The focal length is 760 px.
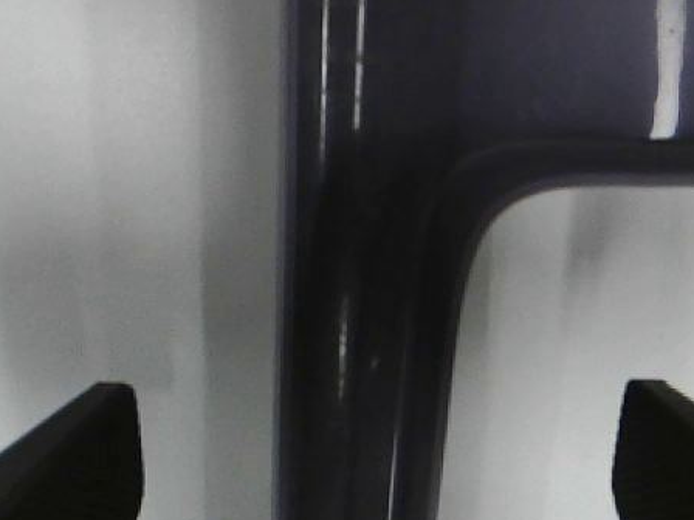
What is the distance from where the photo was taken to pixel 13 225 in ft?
0.461

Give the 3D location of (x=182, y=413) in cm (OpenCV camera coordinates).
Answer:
(-3.3, 3.1, 15.8)

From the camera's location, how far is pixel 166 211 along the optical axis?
143mm

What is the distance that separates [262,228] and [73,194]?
3.4 centimetres

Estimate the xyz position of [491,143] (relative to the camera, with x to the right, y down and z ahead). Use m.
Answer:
(0.027, -0.022, 0.142)

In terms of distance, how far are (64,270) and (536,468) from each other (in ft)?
0.356

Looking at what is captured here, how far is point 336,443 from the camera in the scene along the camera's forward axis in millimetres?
157

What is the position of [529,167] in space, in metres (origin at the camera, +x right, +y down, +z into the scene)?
(0.035, -0.018, 0.144)

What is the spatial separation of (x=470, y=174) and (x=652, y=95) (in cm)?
3.8

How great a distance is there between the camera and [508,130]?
0.463 ft

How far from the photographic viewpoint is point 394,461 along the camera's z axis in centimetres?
16.0

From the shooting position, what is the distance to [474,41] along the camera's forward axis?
0.442 feet

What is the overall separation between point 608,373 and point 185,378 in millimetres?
90

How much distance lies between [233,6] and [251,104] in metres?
0.017

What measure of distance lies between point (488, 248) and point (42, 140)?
0.085 metres

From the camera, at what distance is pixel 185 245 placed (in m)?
0.145

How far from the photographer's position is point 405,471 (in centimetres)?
16.2

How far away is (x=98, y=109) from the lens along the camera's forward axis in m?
0.135
